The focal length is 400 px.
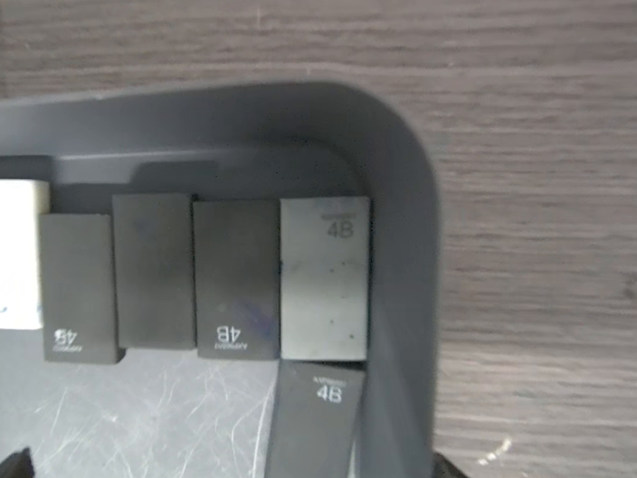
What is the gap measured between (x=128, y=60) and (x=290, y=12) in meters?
0.051

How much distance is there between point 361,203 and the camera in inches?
4.51

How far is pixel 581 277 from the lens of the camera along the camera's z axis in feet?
0.434

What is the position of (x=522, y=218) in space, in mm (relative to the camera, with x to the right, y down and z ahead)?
(56, -5, 129)

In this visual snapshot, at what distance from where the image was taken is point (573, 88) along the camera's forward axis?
0.125 meters

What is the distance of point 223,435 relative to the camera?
0.427ft

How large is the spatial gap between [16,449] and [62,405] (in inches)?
1.06

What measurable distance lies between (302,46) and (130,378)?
0.113m

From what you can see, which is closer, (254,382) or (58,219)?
(58,219)

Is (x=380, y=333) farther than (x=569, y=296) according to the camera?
No

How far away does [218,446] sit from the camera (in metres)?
0.130

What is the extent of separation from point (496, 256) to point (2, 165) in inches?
6.18

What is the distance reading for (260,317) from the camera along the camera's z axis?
11.5cm

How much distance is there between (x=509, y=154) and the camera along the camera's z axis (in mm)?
126

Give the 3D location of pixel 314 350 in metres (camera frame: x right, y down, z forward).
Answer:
(-0.002, 0.030, 0.118)

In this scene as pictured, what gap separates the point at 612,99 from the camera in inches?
4.97

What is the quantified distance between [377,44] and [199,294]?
84 mm

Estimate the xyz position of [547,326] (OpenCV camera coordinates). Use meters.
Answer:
(0.065, 0.024, 0.134)

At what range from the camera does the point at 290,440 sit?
121 mm

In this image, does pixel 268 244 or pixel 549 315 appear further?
pixel 549 315

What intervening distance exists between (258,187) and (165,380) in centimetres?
6.8
